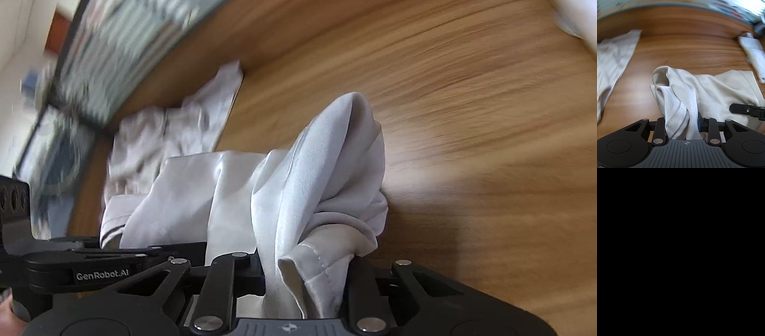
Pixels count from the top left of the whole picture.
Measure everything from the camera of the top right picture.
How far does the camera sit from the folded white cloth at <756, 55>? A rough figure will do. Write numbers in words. Thirty-four centimetres
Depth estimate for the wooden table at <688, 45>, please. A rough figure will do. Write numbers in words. Thirty-three centimetres
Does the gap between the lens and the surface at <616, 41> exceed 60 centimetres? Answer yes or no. No
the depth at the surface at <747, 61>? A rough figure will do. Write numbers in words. Thirty-six centimetres
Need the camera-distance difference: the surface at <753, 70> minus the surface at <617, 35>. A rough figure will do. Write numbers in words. Seven centimetres
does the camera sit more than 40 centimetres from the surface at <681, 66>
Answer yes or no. No
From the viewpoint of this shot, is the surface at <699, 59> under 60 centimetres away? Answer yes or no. Yes
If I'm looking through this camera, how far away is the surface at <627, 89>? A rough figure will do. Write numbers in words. Twenty-two centimetres
